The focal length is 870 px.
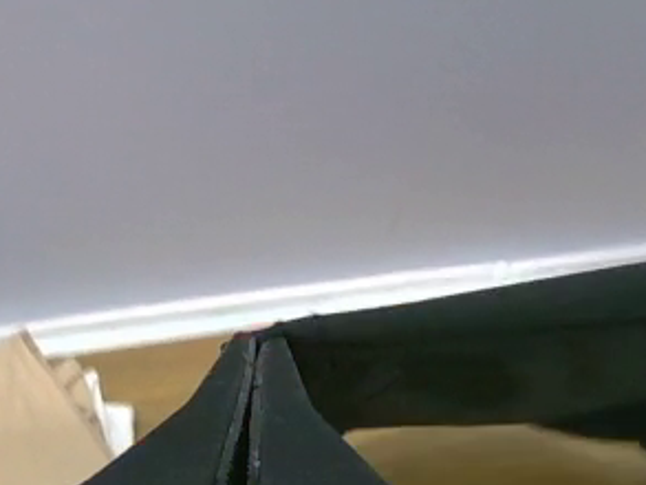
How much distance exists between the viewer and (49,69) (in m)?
0.511

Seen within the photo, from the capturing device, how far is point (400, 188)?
0.665 meters

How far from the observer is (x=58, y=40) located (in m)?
0.497

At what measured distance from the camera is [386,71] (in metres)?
0.572

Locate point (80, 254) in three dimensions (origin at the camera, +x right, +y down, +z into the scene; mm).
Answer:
(-182, 9, 643)

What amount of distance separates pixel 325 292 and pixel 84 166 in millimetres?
243

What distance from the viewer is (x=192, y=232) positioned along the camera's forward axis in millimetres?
651

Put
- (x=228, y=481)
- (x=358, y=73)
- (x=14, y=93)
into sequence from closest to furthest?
1. (x=228, y=481)
2. (x=14, y=93)
3. (x=358, y=73)

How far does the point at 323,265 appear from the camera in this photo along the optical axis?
0.718 m

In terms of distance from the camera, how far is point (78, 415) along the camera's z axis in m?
0.535

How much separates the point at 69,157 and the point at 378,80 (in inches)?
8.32

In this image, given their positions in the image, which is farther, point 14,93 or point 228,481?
point 14,93

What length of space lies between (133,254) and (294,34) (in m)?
0.224

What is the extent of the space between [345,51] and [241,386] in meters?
0.459

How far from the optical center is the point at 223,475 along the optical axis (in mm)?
87

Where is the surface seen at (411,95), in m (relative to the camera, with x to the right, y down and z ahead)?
(0.060, -0.100, 0.594)

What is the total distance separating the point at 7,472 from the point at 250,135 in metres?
0.266

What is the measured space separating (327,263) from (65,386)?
248mm

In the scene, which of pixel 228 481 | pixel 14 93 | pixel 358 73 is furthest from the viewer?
pixel 358 73

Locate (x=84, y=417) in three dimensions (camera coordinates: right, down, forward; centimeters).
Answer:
(-15.1, 11.1, 54.1)

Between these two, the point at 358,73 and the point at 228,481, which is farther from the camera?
the point at 358,73

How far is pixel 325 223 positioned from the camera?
67.8 centimetres
